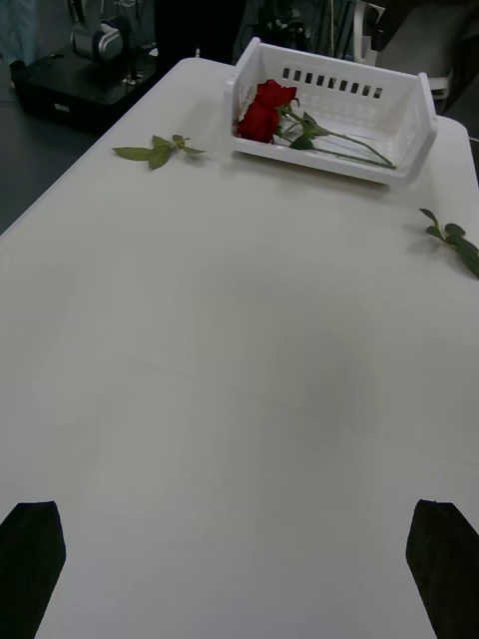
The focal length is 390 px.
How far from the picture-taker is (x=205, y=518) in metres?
0.37

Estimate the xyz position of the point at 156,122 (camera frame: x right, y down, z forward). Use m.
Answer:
(-0.166, -0.405, 0.797)

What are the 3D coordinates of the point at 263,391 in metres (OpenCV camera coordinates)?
(0.031, 0.084, 0.454)

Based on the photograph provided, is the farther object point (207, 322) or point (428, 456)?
point (207, 322)

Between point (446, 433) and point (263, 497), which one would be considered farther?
point (446, 433)

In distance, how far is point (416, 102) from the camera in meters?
0.76

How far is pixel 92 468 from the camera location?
383 mm

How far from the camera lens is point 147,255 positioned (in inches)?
22.27

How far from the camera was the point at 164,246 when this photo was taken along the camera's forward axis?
1.905 feet

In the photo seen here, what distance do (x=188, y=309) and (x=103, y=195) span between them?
274 millimetres

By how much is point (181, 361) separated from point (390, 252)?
0.39 m

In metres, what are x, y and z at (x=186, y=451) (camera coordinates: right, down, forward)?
(-0.053, 0.136, 0.403)

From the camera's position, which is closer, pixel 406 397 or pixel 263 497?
pixel 263 497

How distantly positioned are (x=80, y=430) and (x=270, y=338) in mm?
245

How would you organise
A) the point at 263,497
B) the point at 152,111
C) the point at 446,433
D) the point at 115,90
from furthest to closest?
the point at 115,90, the point at 152,111, the point at 446,433, the point at 263,497

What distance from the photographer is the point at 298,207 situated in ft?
2.21

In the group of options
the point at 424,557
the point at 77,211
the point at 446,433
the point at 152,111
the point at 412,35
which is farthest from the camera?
the point at 412,35

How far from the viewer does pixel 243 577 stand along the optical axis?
34.2 centimetres

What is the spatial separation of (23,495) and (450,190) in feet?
2.79

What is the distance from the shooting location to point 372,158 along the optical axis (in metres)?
0.78

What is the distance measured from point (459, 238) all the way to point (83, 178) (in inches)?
25.43

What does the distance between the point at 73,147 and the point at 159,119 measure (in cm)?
158.7

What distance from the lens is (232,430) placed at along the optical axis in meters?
0.42
